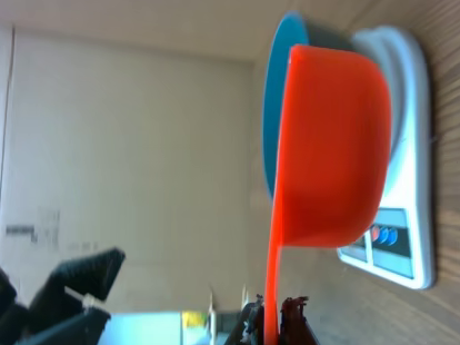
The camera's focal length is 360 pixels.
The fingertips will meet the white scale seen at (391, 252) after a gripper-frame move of 0.09 m right, 0.10 m down and 0.18 m forward.
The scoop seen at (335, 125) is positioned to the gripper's right.
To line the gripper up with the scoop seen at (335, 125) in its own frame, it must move 0.05 m up.
